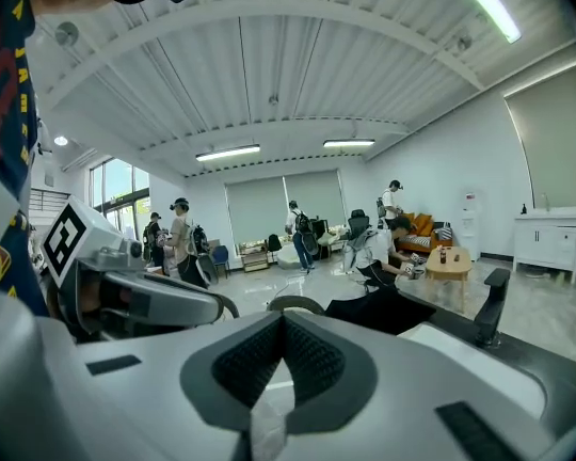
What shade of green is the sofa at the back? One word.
Orange
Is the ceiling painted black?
No, it's white.
Which is farther out, the spot at (170, 263) or the bag at (385, 310)?
The spot at (170, 263)
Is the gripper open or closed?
It looks closed.
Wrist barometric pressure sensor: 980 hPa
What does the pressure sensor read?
980 hPa
